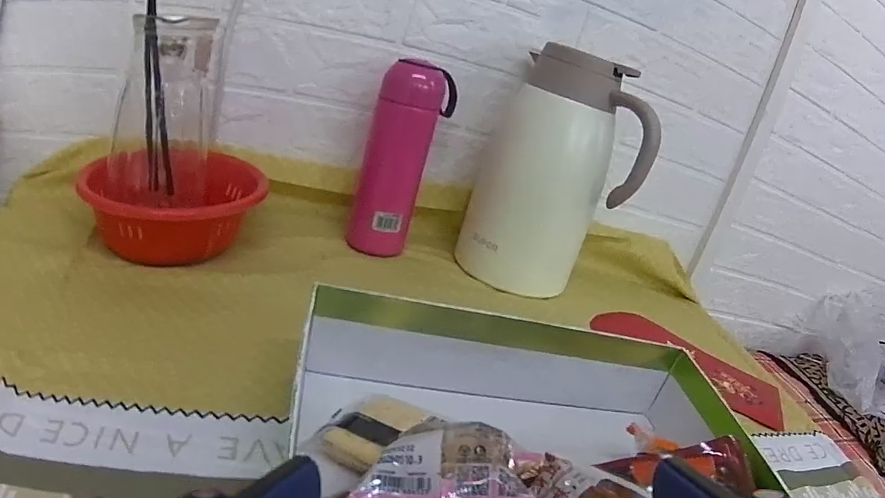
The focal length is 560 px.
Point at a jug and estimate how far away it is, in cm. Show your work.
Location: (547, 176)
Endpoints: (488, 141), (620, 204)
Apparent size = √((620 − 488)² + (204 − 141)²) = 146 px
Physical size ≈ 14.9 cm
Distance from the camera = focal length × physical size / apparent size = 560 × 14.9 / 146 = 57.2 cm
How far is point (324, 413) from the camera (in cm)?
33.4
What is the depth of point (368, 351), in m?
0.360
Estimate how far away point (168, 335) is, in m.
0.342
